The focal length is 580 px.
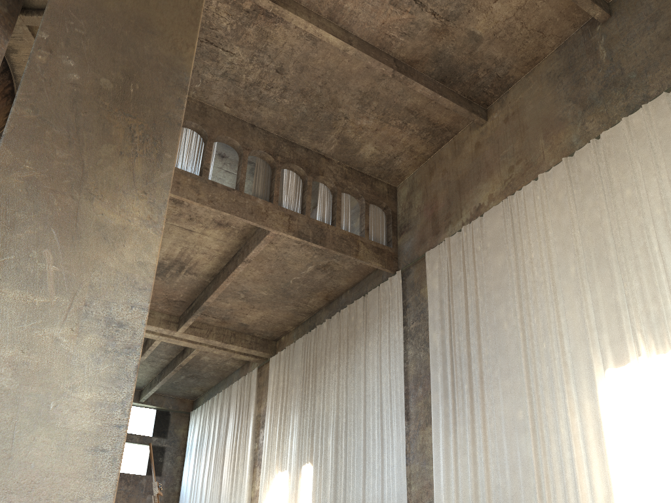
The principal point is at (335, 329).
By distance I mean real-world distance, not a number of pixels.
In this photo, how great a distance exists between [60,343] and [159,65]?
2.45m

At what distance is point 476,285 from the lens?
39.5 ft

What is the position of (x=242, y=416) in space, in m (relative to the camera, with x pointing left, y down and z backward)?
(3.52, 3.27, -21.69)

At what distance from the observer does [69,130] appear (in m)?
3.96

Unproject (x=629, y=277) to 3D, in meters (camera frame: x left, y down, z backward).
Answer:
(-4.58, -0.81, -8.97)

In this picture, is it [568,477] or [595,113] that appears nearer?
[568,477]

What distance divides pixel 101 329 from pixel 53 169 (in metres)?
1.14

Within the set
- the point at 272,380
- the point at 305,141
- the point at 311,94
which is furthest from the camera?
the point at 272,380

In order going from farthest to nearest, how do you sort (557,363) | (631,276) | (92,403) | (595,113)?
(595,113), (557,363), (631,276), (92,403)

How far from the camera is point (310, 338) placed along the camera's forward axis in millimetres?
18199

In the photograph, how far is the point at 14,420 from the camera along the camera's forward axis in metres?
3.20

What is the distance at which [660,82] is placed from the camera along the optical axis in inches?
376

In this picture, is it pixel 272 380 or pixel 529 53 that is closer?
pixel 529 53

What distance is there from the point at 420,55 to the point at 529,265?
5.13 m

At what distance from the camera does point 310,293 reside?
687 inches

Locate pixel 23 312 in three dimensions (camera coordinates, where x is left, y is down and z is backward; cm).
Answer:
(185, -10, -341)

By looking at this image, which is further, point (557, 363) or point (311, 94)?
point (311, 94)

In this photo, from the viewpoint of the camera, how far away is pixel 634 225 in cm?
913

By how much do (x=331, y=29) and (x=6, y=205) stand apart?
31.5ft

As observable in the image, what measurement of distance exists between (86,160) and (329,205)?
1137 centimetres

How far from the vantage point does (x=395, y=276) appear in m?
14.9

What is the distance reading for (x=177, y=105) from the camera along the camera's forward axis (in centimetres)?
452

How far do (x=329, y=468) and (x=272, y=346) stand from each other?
667 centimetres
